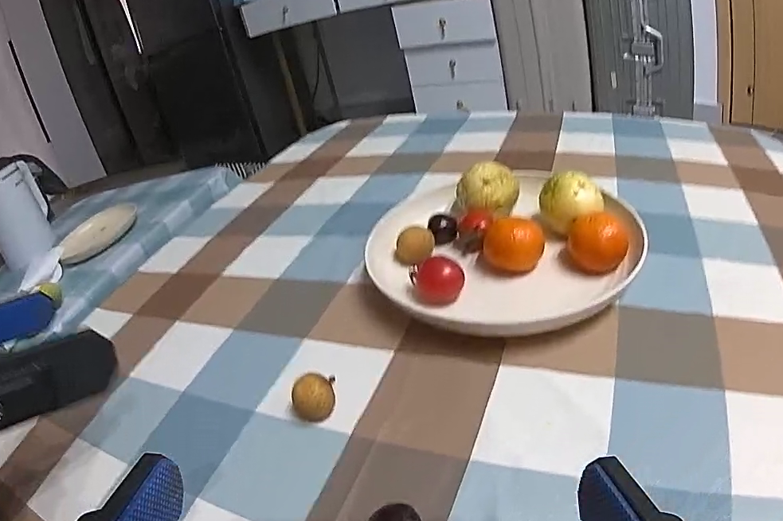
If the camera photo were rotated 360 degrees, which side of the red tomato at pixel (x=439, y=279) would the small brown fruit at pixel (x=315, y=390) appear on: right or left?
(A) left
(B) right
A
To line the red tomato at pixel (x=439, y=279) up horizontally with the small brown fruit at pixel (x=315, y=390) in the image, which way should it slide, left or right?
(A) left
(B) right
A
